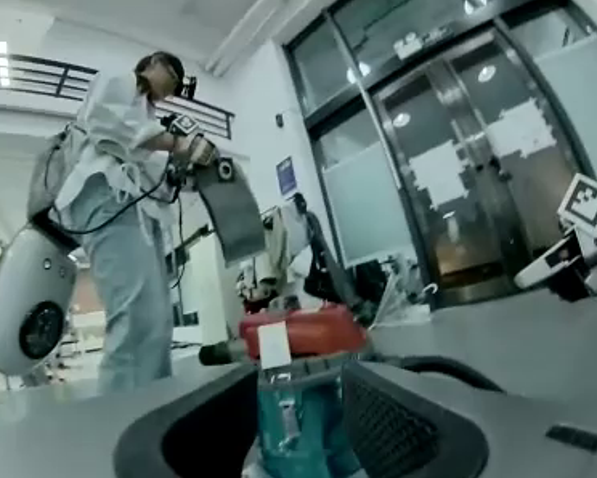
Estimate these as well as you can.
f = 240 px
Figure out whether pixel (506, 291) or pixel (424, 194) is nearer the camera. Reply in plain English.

That would be pixel (506, 291).

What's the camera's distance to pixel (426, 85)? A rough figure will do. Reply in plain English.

The depth is 2.2 meters.

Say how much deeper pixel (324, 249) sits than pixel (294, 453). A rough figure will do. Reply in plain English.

2.1 meters, approximately.

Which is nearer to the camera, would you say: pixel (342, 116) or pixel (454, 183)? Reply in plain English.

Pixel (454, 183) is closer to the camera.

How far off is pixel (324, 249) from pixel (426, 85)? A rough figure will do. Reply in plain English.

~2.1 meters

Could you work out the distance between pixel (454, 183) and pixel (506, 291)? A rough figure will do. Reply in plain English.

Around 1.1 meters, point to point.

